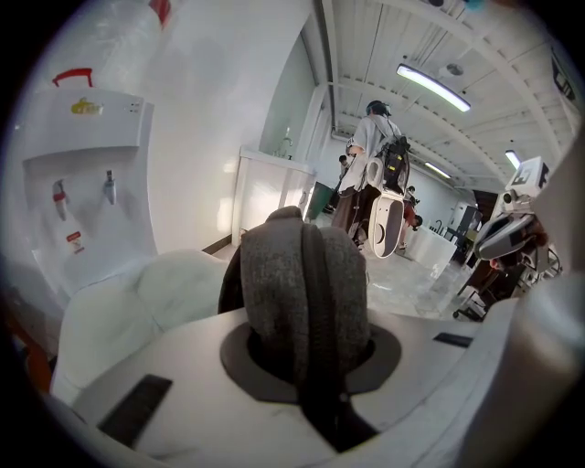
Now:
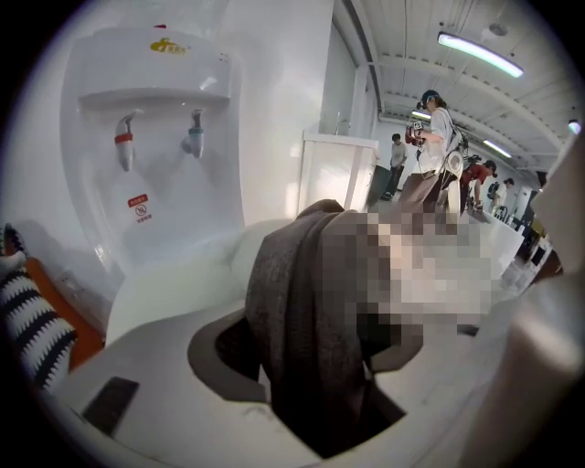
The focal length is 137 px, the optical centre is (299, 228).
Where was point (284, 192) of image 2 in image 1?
[217, 207]
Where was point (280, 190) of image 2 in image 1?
[211, 205]
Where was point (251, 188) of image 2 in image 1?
[180, 205]
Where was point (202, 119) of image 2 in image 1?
[114, 172]
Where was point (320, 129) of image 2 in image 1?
[261, 145]
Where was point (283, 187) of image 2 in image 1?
[216, 203]
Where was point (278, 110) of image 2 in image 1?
[214, 127]
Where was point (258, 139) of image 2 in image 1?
[189, 157]
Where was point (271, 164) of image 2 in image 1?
[203, 180]
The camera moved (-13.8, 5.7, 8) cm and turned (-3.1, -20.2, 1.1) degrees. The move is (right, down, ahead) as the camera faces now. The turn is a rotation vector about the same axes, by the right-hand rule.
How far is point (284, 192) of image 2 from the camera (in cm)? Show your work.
Match in image 1: (217, 207)
Lens distortion: too large to triangulate
Estimated depth ≈ 90.8 cm
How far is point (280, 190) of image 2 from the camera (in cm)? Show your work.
Match in image 1: (211, 205)
Lens distortion: too large to triangulate
Estimated depth ≈ 86.1 cm
